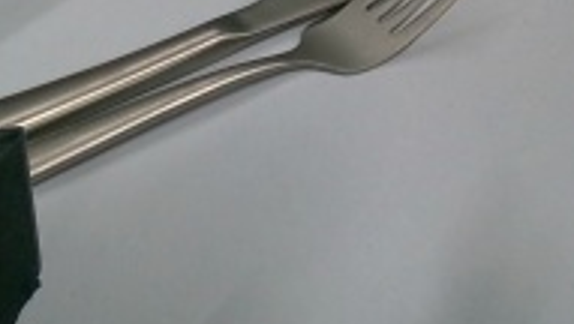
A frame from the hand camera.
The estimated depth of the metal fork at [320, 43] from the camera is 18.4 cm.
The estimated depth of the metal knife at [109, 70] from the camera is 16.8 cm.
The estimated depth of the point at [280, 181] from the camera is 15.8 cm.
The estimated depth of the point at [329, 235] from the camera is 15.1 cm.
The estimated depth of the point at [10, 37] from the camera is 17.8 cm.
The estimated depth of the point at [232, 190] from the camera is 15.6 cm.
